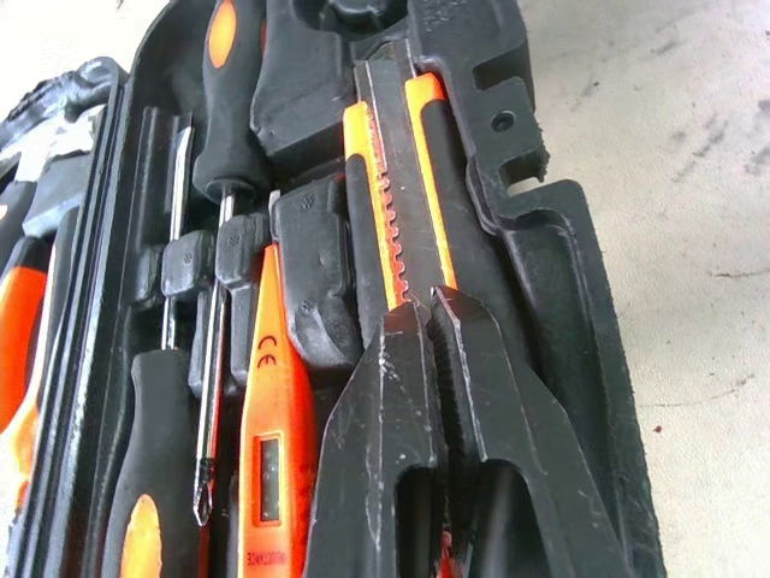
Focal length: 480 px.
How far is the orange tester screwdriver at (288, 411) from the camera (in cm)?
12.0
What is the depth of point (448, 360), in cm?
7.8
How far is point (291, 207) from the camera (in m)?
0.13
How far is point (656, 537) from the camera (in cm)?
6.5
